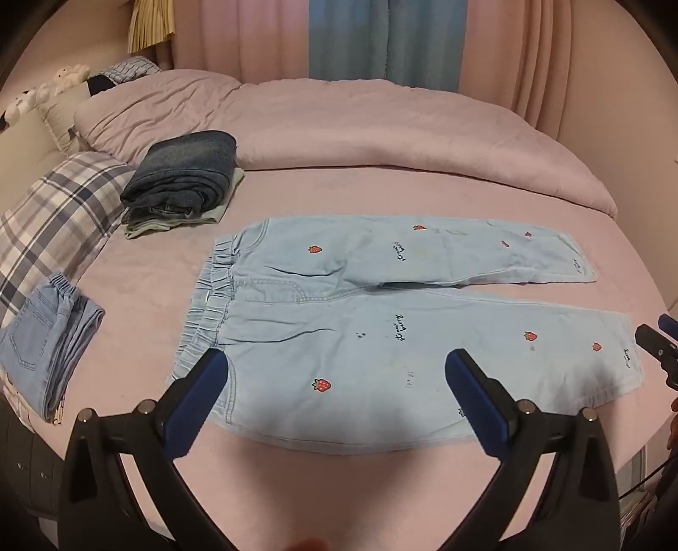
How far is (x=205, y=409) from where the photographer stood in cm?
8.1

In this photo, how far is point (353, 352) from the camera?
0.259 m

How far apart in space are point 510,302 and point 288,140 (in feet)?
1.687

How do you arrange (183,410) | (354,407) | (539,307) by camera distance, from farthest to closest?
(539,307), (354,407), (183,410)

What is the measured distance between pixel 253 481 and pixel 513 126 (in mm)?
1203

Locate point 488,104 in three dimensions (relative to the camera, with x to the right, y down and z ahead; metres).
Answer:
(0.705, -0.809, 0.883)

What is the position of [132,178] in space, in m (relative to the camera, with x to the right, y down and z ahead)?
(-0.377, -0.179, 0.343)

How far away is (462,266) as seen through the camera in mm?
311

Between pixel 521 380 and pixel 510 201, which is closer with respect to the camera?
pixel 521 380

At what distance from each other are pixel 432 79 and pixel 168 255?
1269 millimetres

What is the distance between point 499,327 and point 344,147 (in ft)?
1.461

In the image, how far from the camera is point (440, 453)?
185 millimetres

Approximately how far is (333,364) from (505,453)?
0.207 meters

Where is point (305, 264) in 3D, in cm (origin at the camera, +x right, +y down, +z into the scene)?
(-4.3, -1.6, 33.9)

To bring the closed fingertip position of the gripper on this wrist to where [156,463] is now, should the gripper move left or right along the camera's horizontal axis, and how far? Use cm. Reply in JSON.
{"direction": "left", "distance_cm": 4.6}

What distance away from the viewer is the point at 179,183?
35.6cm

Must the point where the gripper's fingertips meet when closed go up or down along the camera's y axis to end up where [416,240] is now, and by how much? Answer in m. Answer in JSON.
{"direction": "up", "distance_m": 0.080}

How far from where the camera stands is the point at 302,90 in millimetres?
811

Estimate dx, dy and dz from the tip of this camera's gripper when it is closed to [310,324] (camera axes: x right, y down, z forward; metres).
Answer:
(-0.031, 0.018, 0.150)

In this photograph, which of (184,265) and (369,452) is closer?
(369,452)

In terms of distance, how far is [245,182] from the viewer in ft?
1.662

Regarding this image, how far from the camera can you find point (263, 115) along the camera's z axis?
649mm

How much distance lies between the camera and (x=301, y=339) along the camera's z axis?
0.268 meters

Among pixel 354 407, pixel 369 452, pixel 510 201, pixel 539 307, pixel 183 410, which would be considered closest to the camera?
pixel 183 410

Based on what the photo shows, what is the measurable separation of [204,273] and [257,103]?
2.449 ft

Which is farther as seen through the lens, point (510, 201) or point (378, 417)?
point (510, 201)

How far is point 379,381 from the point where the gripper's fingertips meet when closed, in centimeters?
13.1
